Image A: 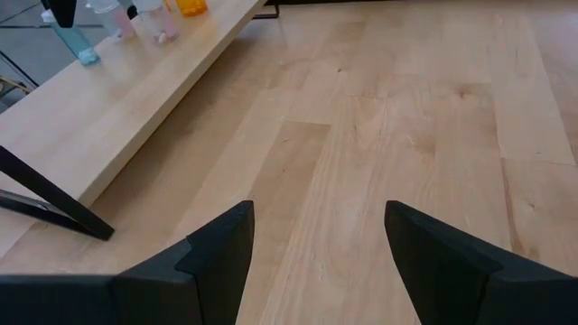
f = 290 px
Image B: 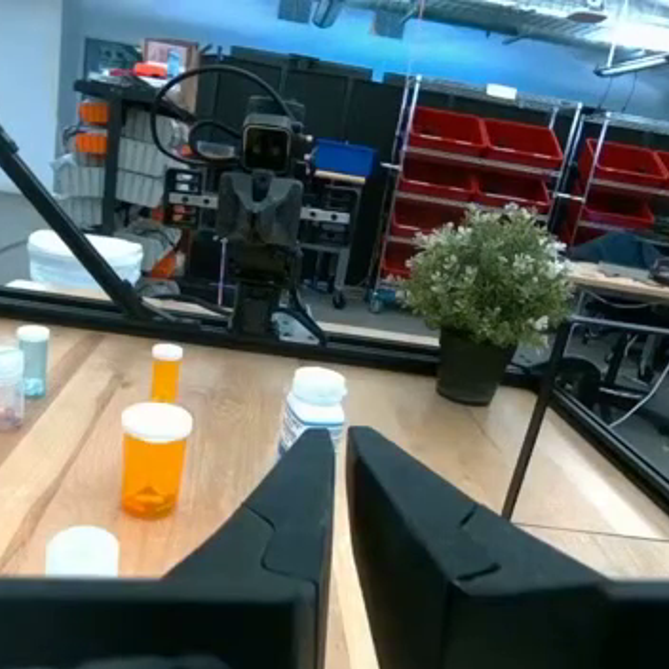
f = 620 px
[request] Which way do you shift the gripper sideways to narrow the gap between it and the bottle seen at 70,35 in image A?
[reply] left
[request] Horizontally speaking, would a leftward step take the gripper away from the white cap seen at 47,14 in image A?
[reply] no
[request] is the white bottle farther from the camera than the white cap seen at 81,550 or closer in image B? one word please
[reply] farther
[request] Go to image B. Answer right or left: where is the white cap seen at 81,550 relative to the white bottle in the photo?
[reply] left
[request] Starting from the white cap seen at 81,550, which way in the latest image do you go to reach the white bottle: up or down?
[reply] up
